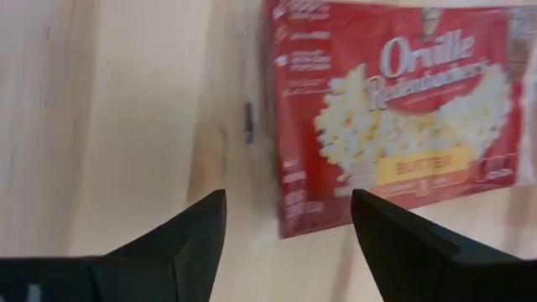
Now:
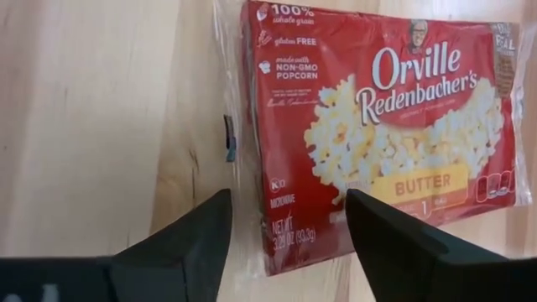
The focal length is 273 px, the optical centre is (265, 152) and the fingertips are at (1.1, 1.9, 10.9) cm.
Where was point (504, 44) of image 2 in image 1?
[521, 28]
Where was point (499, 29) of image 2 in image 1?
[516, 14]
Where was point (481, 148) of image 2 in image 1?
[485, 131]
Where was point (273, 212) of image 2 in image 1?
[285, 187]
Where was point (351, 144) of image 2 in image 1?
[357, 128]
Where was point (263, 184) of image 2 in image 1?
[279, 162]
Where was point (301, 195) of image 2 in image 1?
[311, 172]
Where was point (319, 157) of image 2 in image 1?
[327, 140]
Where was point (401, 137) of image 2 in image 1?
[406, 121]
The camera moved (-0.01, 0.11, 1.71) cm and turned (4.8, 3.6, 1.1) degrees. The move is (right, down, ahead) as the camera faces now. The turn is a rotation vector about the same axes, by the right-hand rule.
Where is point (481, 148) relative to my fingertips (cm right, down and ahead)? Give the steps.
Same point in image 1: (485, 131)
Lens distortion: small
Without the rotation = (485, 131) rotated by (-4.8, -3.6, -1.1) degrees = (457, 151)
Disparity in x = 457 - 481 = -24 px
Pixels from centre = 457 - 265 = 192 px
Depth = (focal length · move right - pixels from centre · move ahead) / disparity = (273 · (-0.01) - 192 · 1.71) / (-24) = (-2.73 - 328.32) / (-24) = -331.05 / (-24) = 13.8 cm
Right of the camera ≈ 11.1 cm
Down from the camera ≈ -0.2 cm
From the fingertips = (right, down, depth) - fingertips = (11.1, -0.2, 13.8) - (1.1, 1.9, 10.9) = (10.0, -2.1, 2.9) cm
Is that point where the fingertips would close? no
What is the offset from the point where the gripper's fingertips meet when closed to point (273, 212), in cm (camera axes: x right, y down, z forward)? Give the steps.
Same point in image 1: (285, 187)
Lens distortion: small
Without the rotation = (285, 187) rotated by (-4.8, -3.6, -1.1) degrees = (269, 210)
Disparity in x = 269 - 273 = -4 px, too small to triangulate
Estimated depth ≈ 9.5 cm
Right of the camera = (x - centre x) · depth / focal length = (273 - 265) · 9.5 / 273 = 0.3 cm
Down from the camera = (y - centre y) · depth / focal length = (212 - 152) · 9.5 / 273 = 2.1 cm
From the fingertips = (right, down, depth) - fingertips = (0.3, 2.1, 9.5) - (1.1, 1.9, 10.9) = (-0.8, 0.2, -1.4) cm
Is that point where the fingertips would close? yes
